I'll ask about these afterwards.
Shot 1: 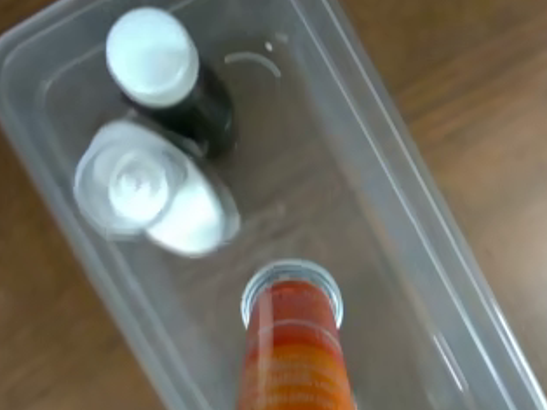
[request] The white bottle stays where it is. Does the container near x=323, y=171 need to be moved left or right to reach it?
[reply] Left
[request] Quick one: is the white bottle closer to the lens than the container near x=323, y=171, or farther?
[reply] Closer
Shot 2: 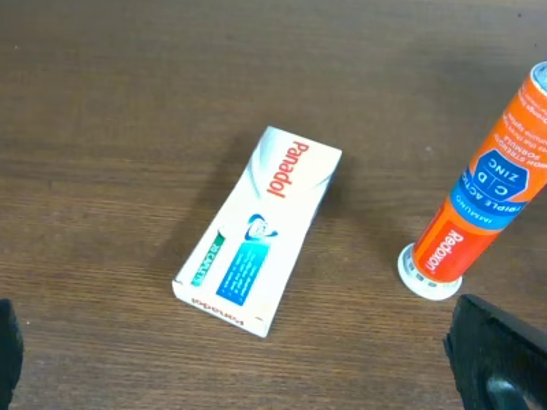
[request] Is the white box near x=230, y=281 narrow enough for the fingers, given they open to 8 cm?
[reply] Yes
